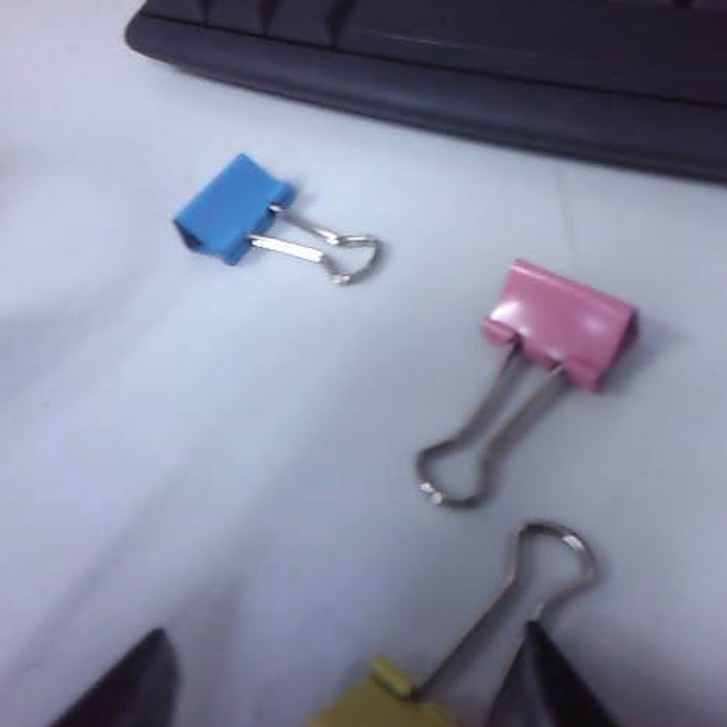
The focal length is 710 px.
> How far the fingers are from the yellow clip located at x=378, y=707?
0.016 meters
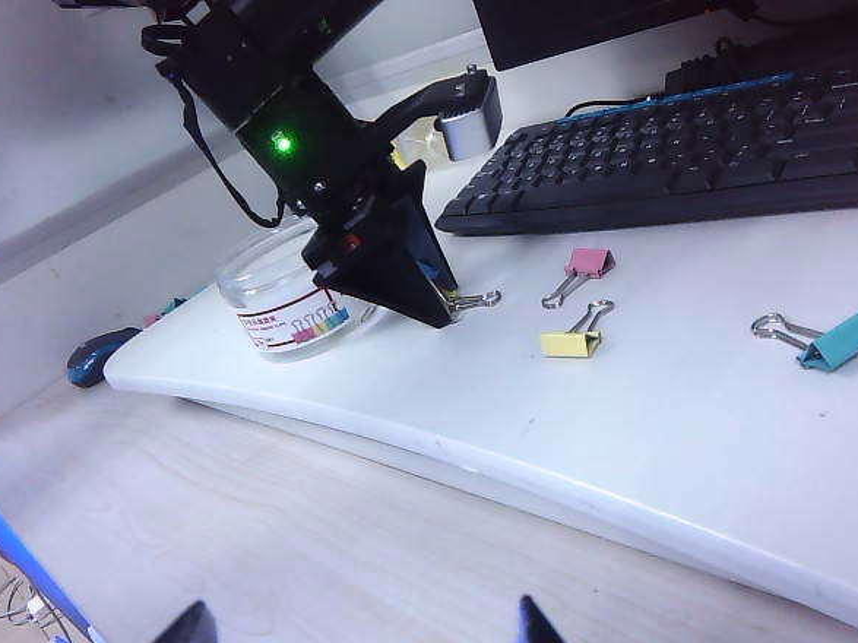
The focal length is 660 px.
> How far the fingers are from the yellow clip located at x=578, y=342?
0.240 meters
